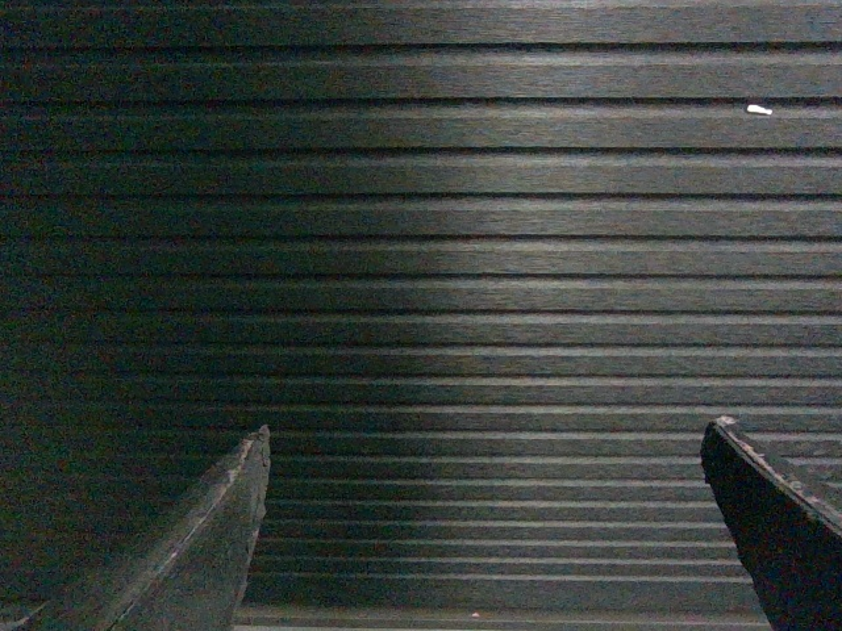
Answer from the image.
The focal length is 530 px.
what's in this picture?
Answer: a dim view of a dark surface with horizontal slats or ridges, with two worn dark gripper fingers poking in from the bottom corners and a tiny white bit near the upper right.
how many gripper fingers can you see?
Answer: two
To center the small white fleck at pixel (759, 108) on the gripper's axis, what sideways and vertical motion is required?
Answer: The move is 14.2 centimetres to the right and 3.5 centimetres up.
